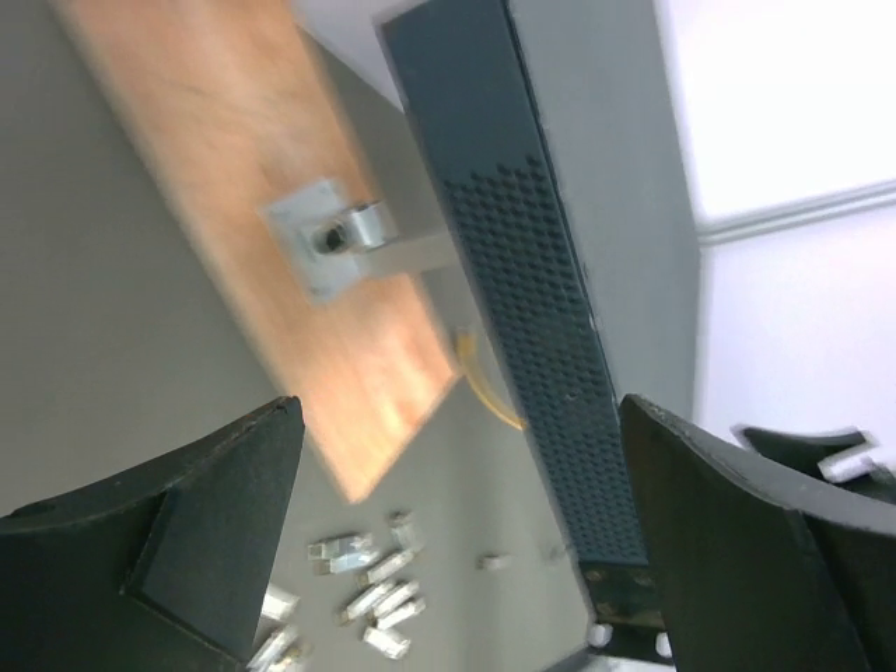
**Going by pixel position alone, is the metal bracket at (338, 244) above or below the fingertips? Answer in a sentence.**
The metal bracket at (338, 244) appears above the fingertips in the 2D image.

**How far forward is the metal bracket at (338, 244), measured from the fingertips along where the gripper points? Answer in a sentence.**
Ignoring sideways offset, the metal bracket at (338, 244) is ahead of the fingertips along the approach axis by 28.3 centimeters.

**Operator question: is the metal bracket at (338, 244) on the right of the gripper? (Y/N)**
N

